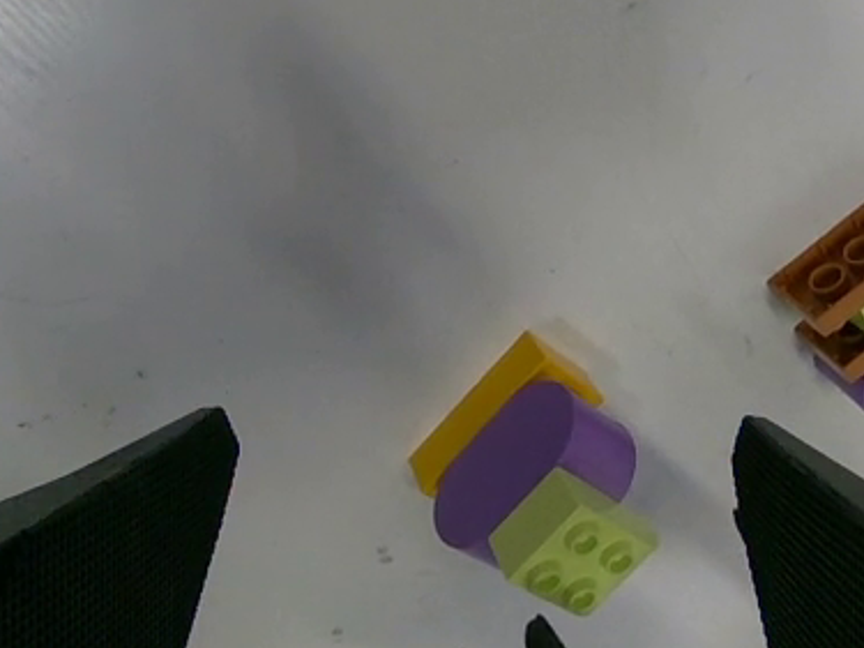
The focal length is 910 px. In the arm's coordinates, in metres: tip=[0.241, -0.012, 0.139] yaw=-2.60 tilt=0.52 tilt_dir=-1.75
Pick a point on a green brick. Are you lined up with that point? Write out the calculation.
Green brick: pixel (567, 543)
Going straight down, the gripper lands at: (334, 167)
Gap right in the picture ≈ 0.045 m
Gap up in the picture ≈ -0.092 m
Picture right, in the arm's axes = (cos(yaw), sin(yaw)) = (cos(-2.60), sin(-2.60)) = (-0.857, -0.516)
Picture up, in the arm's axes = (-sin(yaw), cos(yaw)) = (0.516, -0.857)
Move = gap right · picture right + gap up · picture up = 0.045 · (-0.857, -0.516) + (-0.092) · (0.516, -0.857) = (-0.086, 0.056) m
New position = tip + move = (0.241, -0.012) + (-0.086, 0.056) = (0.155, 0.044) m
Distance to move = √((-0.086)² + 0.056²) = 0.103 m
Lined up (within 0.02 m)? 0.103 ≥ 0.02, so no
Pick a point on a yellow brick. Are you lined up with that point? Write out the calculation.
Yellow brick: pixel (531, 363)
Going straight down, the gripper lands at: (334, 167)
Gap right in the picture ≈ 0.058 m
Gap up in the picture ≈ -0.072 m
Picture right, in the arm's axes = (cos(yaw), sin(yaw)) = (cos(-2.60), sin(-2.60)) = (-0.857, -0.516)
Picture up, in the arm's axes = (-sin(yaw), cos(yaw)) = (0.516, -0.857)
Move = gap right · picture right + gap up · picture up = 0.058 · (-0.857, -0.516) + (-0.072) · (0.516, -0.857) = (-0.087, 0.032) m
New position = tip + move = (0.241, -0.012) + (-0.087, 0.032) = (0.154, 0.020) m
Distance to move = √((-0.087)² + 0.032²) = 0.093 m
Lined up (within 0.02 m)? 0.093 ≥ 0.02, so no
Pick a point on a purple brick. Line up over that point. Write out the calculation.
Purple brick: pixel (547, 427)
Going straight down, the gripper lands at: (334, 167)
Gap right in the picture ≈ 0.052 m
Gap up in the picture ≈ -0.077 m
Picture right, in the arm's axes = (cos(yaw), sin(yaw)) = (cos(-2.60), sin(-2.60)) = (-0.857, -0.516)
Picture up, in the arm's axes = (-sin(yaw), cos(yaw)) = (0.516, -0.857)
Move = gap right · picture right + gap up · picture up = 0.052 · (-0.857, -0.516) + (-0.077) · (0.516, -0.857) = (-0.084, 0.039) m
New position = tip + move = (0.241, -0.012) + (-0.084, 0.039) = (0.157, 0.027) m
Distance to move = √((-0.084)² + 0.039²) = 0.093 m
Lined up to begin with (within 0.02 m)? 0.093 ≥ 0.02, so no
